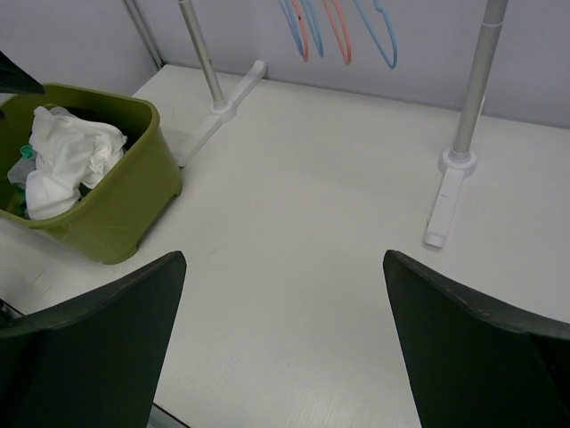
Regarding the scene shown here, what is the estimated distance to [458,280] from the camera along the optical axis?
50.0 cm

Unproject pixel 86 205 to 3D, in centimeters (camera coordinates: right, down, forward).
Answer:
(-27.8, -1.8, 48.1)

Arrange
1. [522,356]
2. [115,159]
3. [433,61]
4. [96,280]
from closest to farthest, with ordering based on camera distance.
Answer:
[522,356] < [115,159] < [96,280] < [433,61]

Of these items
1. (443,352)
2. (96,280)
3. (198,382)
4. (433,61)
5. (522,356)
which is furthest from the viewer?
(433,61)

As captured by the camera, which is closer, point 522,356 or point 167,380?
point 522,356

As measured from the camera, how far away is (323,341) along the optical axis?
48.2 centimetres

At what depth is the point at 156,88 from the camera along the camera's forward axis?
93.3 centimetres

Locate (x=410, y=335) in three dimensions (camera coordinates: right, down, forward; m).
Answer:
(0.043, 0.041, 0.121)

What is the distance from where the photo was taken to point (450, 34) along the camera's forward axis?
627 mm

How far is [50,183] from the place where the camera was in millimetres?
514

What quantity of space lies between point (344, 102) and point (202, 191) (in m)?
0.371

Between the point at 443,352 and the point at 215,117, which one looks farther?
the point at 215,117

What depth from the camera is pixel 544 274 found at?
19.11 inches

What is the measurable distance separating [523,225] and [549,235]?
37mm

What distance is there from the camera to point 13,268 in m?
0.648

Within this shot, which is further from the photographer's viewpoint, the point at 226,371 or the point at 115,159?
the point at 115,159

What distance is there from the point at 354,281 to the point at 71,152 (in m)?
0.472

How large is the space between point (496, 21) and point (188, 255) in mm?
551

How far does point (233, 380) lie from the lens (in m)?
0.470

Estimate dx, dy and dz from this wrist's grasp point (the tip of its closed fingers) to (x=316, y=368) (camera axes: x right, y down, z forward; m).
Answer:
(0.042, 0.182, 0.312)

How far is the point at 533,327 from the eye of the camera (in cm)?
7.0

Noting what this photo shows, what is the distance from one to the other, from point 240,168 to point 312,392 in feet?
1.430

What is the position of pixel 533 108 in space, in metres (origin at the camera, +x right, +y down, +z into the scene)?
(0.473, -0.211, 0.658)

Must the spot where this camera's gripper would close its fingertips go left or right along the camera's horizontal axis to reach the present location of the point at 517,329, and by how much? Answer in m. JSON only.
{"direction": "right", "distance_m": 0.047}

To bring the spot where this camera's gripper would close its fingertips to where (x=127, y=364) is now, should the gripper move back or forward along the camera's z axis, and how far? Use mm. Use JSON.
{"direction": "back", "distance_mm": 51}

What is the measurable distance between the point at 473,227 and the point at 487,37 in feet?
0.889

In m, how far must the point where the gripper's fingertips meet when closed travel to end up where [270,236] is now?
0.449
